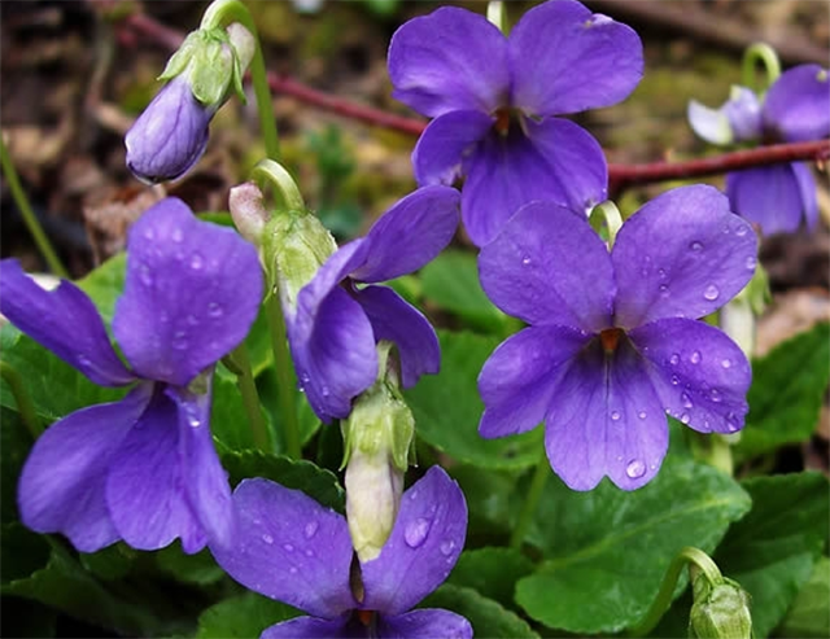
Which one is more in the foreground, the violet petal at column 184, row 293 or the flower stem at column 283, row 377?
The violet petal.
Please tell me the depth of the purple bud at column 169, row 134 as seen from the camera.
12.6 cm.
depth of the pale green bud casing at column 376, row 462
12.0 cm.
Between the point at column 760, row 173 and the point at column 284, row 499, what's closest to the camera?
The point at column 284, row 499.
For this image, determine the depth of the green leaf at column 623, row 543.
14.9 cm.
How far back from the lens is the purple violet flower at column 616, row 333?
13.3 cm.
